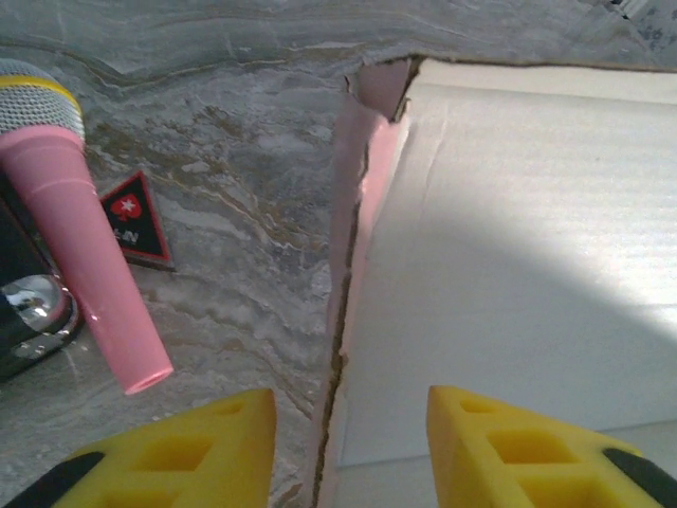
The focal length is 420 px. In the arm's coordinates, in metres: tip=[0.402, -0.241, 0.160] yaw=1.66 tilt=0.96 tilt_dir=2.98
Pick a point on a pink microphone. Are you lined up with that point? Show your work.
Pink microphone: at (43, 163)
Spot straight below the gripper: (260, 441)
Gap right in the picture: about -0.117 m
Gap up in the picture: about 0.113 m
Picture right, in the arm's axes = (cos(yaw), sin(yaw)) = (cos(1.66), sin(1.66)) = (-0.089, 0.996)
Picture up, in the arm's axes = (-sin(yaw), cos(yaw)) = (-0.996, -0.089)
Move = gap right * picture right + gap up * picture up = -0.117 * (-0.089, 0.996) + 0.113 * (-0.996, -0.089) = (-0.102, -0.127) m
Target = tip + move = (0.402, -0.241) + (-0.102, -0.127) = (0.300, -0.368) m
Distance to move = sqrt((-0.102)^2 + (-0.127)^2) = 0.163 m
Lined up (within 0.02 m)? 0.163 >= 0.02, so no
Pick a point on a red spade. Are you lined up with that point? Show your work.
Red spade: at (128, 206)
Spot straight below the gripper: (260, 441)
Gap right in the picture: about -0.086 m
Gap up in the picture: about 0.117 m
Picture right, in the arm's axes = (cos(yaw), sin(yaw)) = (cos(1.66), sin(1.66)) = (-0.089, 0.996)
Picture up, in the arm's axes = (-sin(yaw), cos(yaw)) = (-0.996, -0.089)
Move = gap right * picture right + gap up * picture up = -0.086 * (-0.089, 0.996) + 0.117 * (-0.996, -0.089) = (-0.109, -0.096) m
Target = tip + move = (0.402, -0.241) + (-0.109, -0.096) = (0.293, -0.337) m
Distance to move = sqrt((-0.109)^2 + (-0.096)^2) = 0.145 m
Lined up (within 0.02 m)? 0.145 >= 0.02, so no
